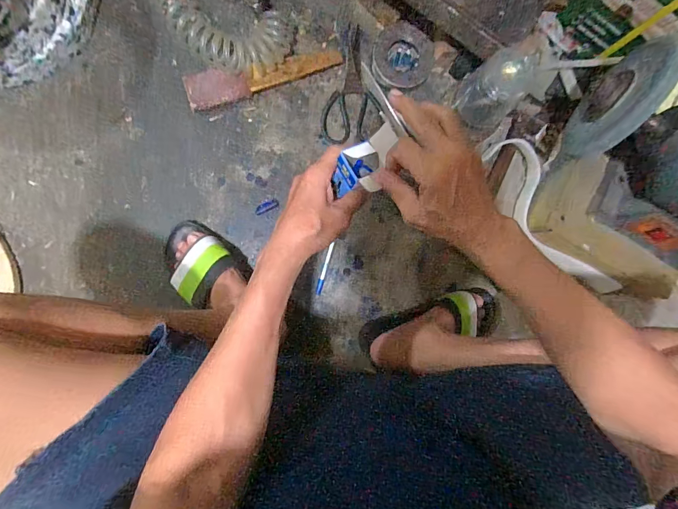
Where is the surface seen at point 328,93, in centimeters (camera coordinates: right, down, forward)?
(-1.8, -28.7, 64.9)

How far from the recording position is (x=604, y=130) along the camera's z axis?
18.44 inches

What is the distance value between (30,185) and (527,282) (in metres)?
0.731

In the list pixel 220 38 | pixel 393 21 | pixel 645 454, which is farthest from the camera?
pixel 393 21

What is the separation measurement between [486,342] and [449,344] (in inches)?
1.89

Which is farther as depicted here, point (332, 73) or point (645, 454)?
point (332, 73)

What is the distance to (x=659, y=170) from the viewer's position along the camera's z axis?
0.491m

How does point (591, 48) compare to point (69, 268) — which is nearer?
point (69, 268)

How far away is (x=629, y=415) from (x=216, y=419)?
0.318m

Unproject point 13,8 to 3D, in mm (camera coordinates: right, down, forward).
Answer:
(-441, -334, 495)

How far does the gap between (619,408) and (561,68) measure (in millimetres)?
624

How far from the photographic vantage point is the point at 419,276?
2.183ft

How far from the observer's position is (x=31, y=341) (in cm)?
30.8

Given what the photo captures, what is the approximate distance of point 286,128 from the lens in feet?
2.099

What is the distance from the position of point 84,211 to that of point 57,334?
357 millimetres

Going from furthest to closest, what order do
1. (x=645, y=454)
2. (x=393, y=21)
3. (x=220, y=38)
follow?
(x=393, y=21) > (x=220, y=38) > (x=645, y=454)

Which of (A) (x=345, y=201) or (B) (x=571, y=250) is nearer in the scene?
(A) (x=345, y=201)

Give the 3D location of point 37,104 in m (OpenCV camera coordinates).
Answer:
(-0.493, -0.246, 0.597)

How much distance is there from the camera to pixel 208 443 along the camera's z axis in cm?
28.1

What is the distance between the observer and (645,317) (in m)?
0.703

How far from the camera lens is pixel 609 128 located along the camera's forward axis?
46.0 cm

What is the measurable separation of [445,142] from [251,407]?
28.3 cm

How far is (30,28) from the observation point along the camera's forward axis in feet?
1.747
